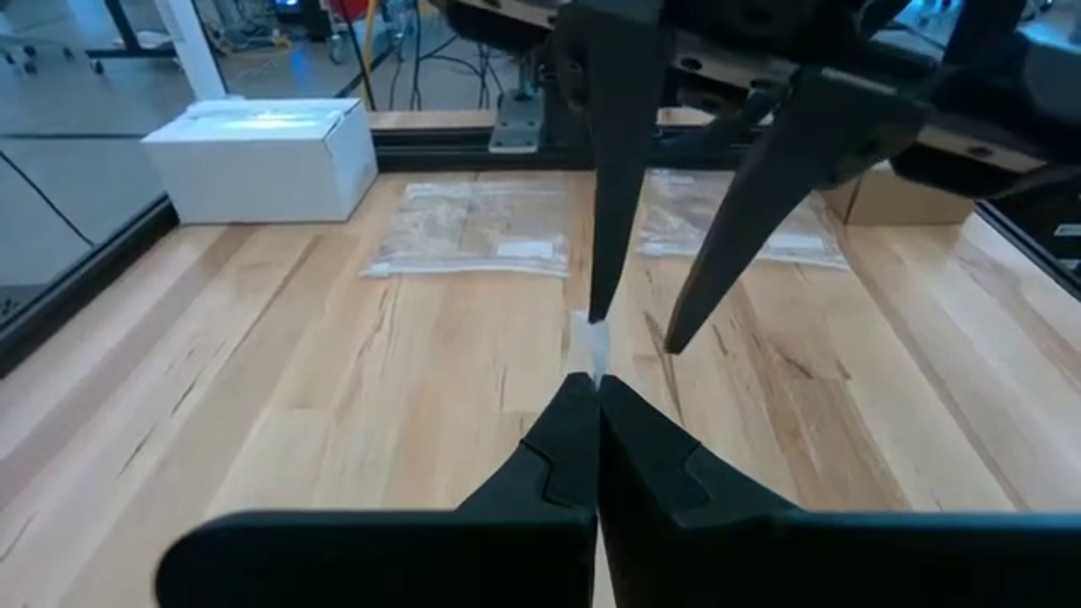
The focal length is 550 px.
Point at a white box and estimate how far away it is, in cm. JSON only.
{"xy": [264, 161], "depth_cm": 45.5}
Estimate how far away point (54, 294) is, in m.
0.39
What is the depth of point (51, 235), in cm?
191.0
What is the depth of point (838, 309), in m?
0.38
